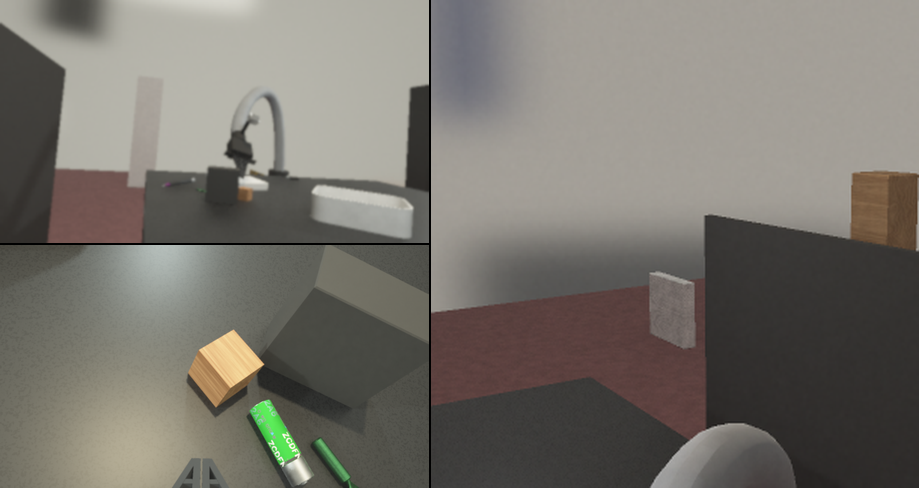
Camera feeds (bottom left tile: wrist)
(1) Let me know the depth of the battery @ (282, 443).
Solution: Somewhere near 8.1 in.
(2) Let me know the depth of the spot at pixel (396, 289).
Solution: Somewhere near 7.8 in.
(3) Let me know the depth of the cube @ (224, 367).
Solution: Somewhere near 8.0 in.
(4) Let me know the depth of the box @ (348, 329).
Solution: Somewhere near 7.6 in.
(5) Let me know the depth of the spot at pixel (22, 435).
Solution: Somewhere near 7.2 in.
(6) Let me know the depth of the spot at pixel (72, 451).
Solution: Somewhere near 7.3 in.
